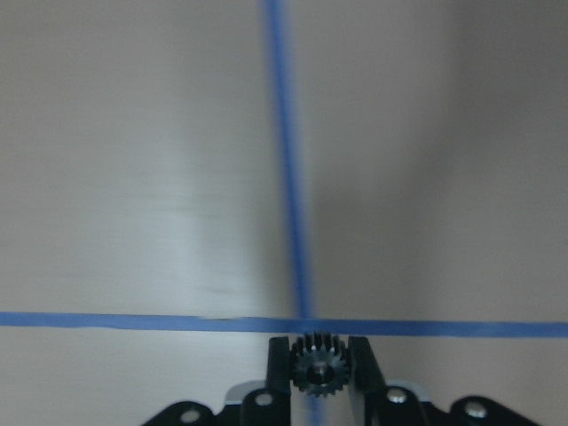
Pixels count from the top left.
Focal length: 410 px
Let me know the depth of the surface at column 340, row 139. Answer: About 238 mm
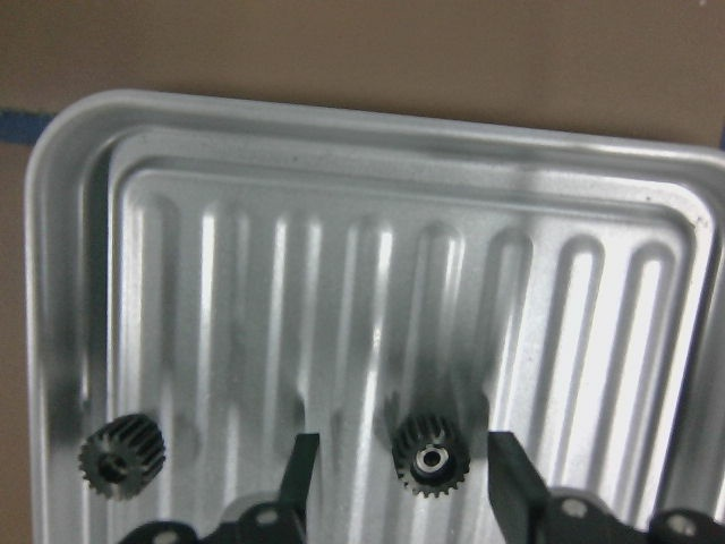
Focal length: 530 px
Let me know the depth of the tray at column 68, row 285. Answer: About 146 mm
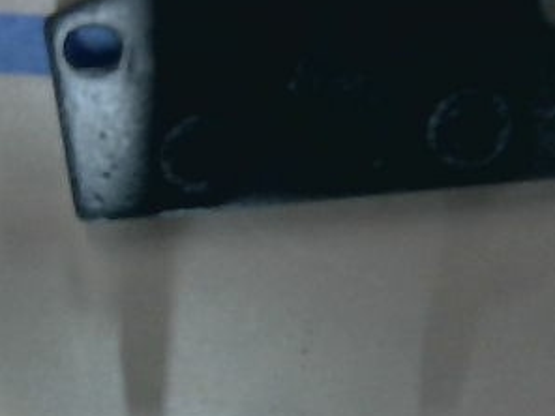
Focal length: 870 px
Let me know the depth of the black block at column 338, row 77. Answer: About 143 mm
